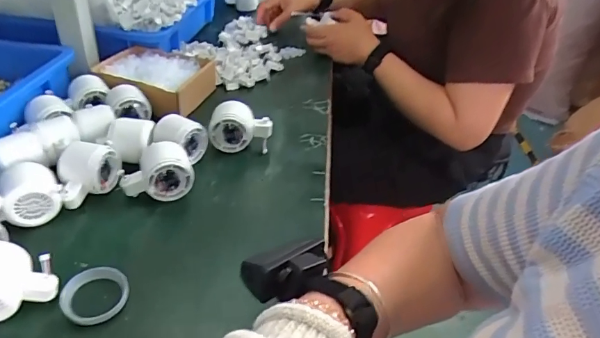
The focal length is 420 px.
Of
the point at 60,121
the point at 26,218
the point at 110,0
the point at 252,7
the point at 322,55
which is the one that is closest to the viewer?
the point at 26,218

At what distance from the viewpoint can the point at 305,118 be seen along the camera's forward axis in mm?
751

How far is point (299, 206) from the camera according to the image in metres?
0.536

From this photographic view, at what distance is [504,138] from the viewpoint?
1038mm

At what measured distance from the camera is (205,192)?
0.524 m

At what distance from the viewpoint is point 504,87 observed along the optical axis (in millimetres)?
791

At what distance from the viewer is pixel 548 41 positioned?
2.765 feet

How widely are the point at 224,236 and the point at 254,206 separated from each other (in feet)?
0.172

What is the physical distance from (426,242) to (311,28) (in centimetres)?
69.8

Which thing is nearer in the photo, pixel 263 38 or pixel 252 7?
pixel 263 38

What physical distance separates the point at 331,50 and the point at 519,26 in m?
0.334

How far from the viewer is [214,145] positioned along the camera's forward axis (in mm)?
588

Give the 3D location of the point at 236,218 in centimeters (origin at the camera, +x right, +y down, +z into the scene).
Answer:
(-8.0, 6.1, 51.9)

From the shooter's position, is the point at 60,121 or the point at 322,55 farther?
the point at 322,55

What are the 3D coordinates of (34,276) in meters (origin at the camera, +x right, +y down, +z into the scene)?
(-0.245, 0.099, 0.359)

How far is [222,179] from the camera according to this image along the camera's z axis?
0.543 metres

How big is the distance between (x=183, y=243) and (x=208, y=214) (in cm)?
4.7

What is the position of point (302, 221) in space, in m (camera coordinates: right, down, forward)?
(0.002, 0.066, 0.528)

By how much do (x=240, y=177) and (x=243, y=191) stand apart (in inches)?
1.20

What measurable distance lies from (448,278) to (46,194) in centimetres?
40.8

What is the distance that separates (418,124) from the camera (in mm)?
926

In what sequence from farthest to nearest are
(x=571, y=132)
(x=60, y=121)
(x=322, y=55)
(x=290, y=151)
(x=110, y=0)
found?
1. (x=571, y=132)
2. (x=322, y=55)
3. (x=110, y=0)
4. (x=290, y=151)
5. (x=60, y=121)

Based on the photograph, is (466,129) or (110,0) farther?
(466,129)
